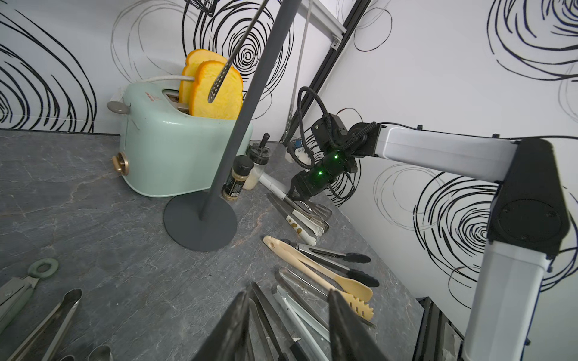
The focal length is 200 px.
**How far in front of the tool tip does the small jar located at [241, 168] sit along the approach axis, ignoring sideways offset in m?**
0.330

**Fingertips to the mint-green toaster located at [167, 159]: how far in m?**
0.322

**Tell me which way, left or right, the TCP should go for the small jar located at [241, 168].**
left

